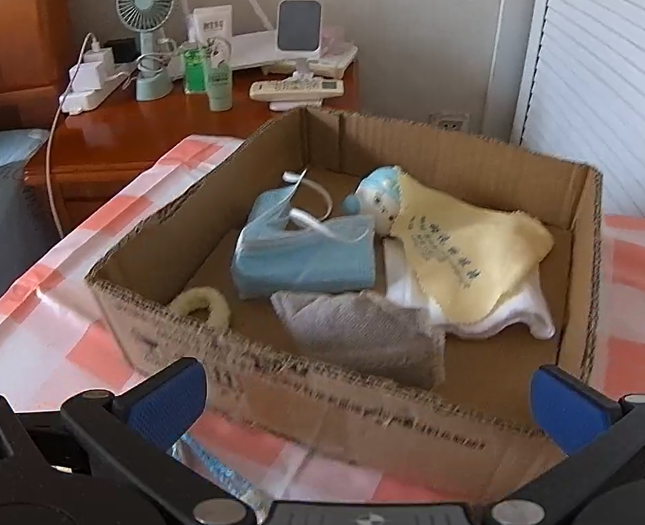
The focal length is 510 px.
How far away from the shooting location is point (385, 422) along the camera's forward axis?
203 millimetres

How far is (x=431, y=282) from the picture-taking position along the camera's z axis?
12.18 inches

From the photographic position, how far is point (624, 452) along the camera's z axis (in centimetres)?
7.0

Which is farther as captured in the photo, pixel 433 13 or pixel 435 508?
pixel 433 13

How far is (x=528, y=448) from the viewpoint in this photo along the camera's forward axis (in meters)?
0.176

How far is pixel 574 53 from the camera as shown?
0.664m

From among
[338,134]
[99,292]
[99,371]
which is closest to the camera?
[99,292]

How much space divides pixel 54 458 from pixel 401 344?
177mm

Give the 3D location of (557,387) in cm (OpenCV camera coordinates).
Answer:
(6.2, 3.4, 12.1)

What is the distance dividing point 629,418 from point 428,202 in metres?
0.286

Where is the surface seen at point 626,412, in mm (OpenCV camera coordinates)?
(63, 32, 89)

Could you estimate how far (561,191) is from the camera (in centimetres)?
35.5

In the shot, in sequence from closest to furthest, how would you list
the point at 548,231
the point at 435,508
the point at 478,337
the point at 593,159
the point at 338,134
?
the point at 435,508 → the point at 478,337 → the point at 548,231 → the point at 338,134 → the point at 593,159

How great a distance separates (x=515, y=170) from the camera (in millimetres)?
362

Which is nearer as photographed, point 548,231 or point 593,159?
point 548,231

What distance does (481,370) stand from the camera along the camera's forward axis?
0.875 feet

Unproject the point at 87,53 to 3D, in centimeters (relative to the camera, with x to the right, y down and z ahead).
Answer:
(-40.0, -34.0, 72.7)

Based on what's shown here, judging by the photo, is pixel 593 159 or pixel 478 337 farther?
pixel 593 159

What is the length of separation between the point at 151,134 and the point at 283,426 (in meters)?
0.528

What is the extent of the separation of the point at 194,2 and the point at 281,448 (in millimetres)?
852

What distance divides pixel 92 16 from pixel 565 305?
0.967 meters

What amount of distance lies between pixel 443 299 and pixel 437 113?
30.66 inches

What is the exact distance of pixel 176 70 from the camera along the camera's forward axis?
77.6 cm
